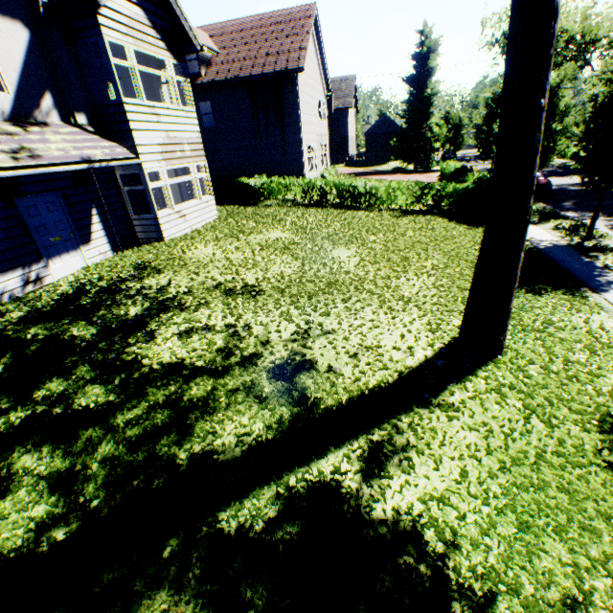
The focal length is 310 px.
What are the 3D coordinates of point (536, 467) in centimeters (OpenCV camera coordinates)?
(297, 208, 395)

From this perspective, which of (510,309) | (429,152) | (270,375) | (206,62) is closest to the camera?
(270,375)

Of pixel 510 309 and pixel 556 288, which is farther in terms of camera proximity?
pixel 556 288

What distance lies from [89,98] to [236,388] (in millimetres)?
10740

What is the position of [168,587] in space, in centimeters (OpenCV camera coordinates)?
(-121, 245, 268)

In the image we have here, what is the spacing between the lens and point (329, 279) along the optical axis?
28.9ft

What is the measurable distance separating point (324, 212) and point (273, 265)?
27.3ft

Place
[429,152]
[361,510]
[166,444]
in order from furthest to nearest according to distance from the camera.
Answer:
[429,152], [166,444], [361,510]

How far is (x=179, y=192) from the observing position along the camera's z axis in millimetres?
15188

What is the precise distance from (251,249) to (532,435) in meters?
9.17

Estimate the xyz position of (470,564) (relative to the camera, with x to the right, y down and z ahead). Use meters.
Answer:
(1.61, 2.52, 3.00)

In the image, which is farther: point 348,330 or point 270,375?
point 348,330

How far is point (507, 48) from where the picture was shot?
418cm

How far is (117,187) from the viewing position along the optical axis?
10.7 metres

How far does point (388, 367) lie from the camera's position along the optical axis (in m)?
5.47

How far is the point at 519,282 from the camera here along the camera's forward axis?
9086 millimetres

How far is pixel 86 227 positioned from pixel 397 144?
130ft

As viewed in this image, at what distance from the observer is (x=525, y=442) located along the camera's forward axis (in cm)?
424

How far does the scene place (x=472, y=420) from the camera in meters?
4.61

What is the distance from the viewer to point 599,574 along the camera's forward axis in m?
3.00

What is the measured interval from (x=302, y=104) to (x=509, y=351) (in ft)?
66.9

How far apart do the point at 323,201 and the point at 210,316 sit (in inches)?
525

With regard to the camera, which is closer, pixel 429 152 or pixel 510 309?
pixel 510 309
